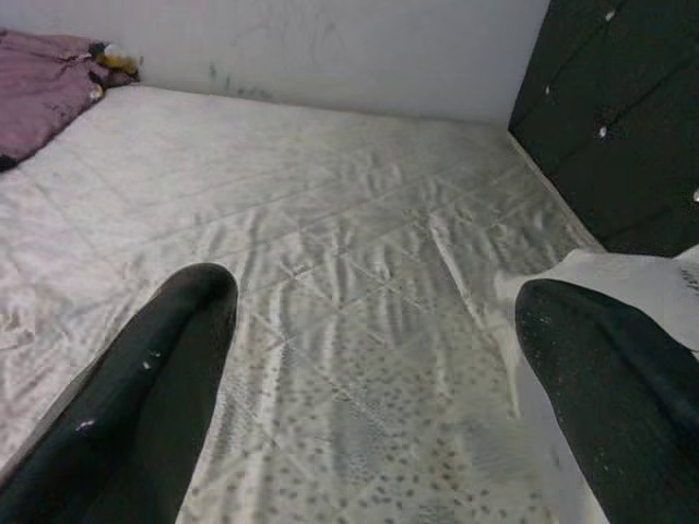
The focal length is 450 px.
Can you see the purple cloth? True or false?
true
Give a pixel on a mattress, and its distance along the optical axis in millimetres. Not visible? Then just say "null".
(329, 251), 744 millimeters
